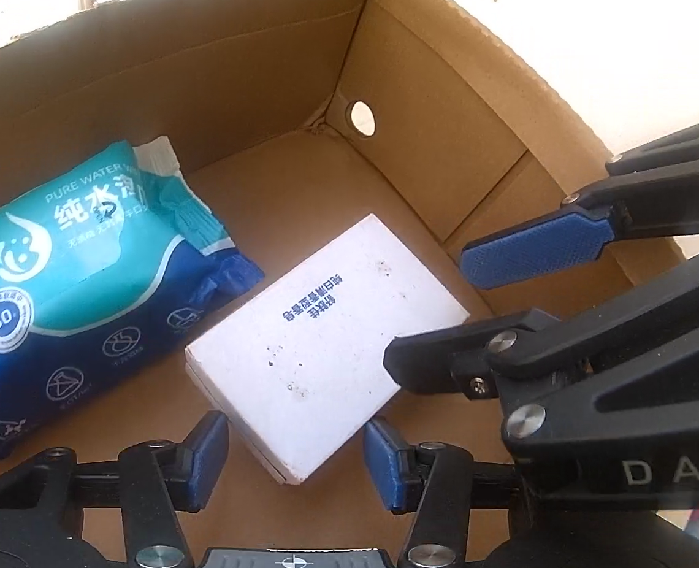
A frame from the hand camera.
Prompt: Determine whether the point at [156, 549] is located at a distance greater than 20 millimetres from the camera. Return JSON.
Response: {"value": true}

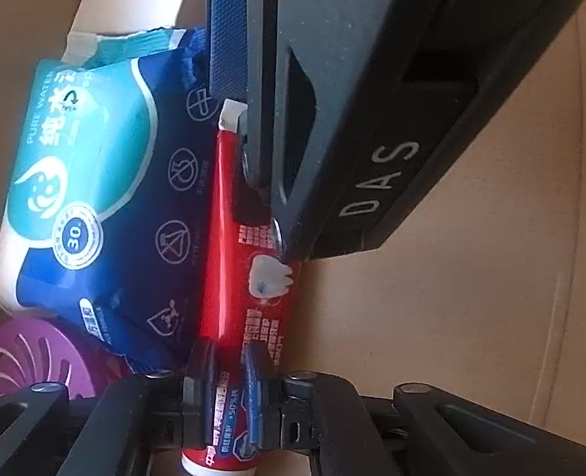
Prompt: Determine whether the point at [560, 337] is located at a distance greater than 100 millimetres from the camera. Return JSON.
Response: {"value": true}

